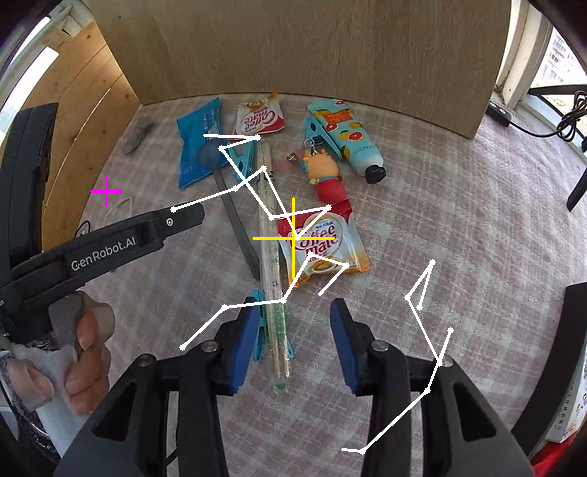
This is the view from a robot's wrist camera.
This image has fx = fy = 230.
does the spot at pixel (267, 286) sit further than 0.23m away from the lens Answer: Nope.
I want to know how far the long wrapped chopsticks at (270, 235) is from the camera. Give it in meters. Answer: 0.172m.
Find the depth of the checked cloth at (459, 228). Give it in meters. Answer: 0.142m.
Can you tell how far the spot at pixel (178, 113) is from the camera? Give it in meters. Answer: 0.264m.
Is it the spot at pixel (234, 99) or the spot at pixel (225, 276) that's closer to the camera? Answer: The spot at pixel (225, 276).
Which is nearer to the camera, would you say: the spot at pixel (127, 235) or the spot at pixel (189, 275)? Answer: The spot at pixel (127, 235).
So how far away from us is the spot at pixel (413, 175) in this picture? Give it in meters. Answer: 0.161m.
